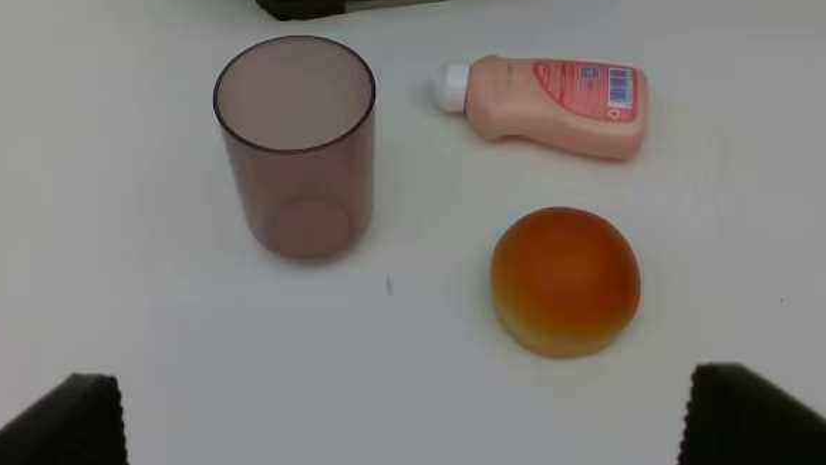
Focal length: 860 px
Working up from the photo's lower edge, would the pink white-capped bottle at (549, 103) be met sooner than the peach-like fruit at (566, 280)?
no
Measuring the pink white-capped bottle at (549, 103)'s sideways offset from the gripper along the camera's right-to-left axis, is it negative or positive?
negative
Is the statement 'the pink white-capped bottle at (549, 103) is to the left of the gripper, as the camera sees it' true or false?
false
